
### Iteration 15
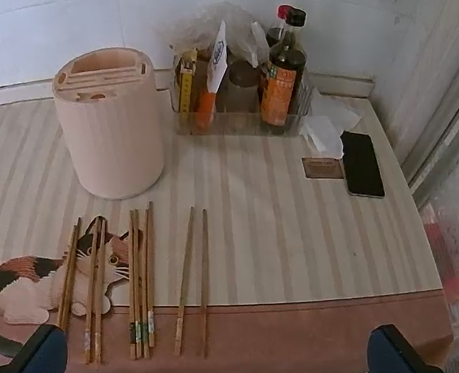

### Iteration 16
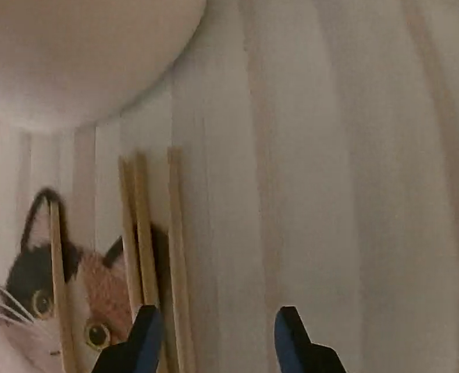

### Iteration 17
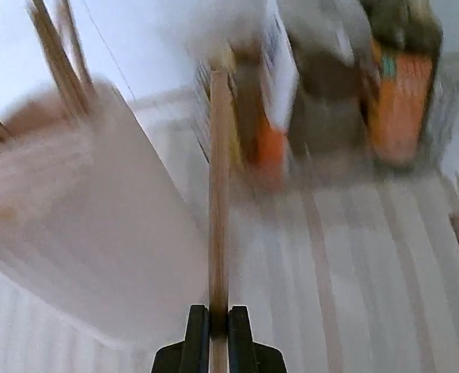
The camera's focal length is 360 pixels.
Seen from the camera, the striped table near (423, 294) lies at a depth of 29.2 cm.
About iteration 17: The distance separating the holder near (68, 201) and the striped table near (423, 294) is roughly 30.5 cm.
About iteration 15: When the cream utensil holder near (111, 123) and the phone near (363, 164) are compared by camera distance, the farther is the phone.
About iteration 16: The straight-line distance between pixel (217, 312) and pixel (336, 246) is 5.7 cm.
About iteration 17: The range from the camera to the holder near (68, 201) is 17.5 cm.
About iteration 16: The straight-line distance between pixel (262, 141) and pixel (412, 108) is 7.1 cm.
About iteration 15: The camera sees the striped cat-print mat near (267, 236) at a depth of 59.3 cm.
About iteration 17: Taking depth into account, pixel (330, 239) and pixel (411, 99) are 15.9 cm apart.
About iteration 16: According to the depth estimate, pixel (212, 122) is 16.5 cm from the camera.
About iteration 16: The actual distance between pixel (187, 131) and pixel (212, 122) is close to 1.3 cm.
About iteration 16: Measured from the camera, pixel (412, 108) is 14.5 cm away.
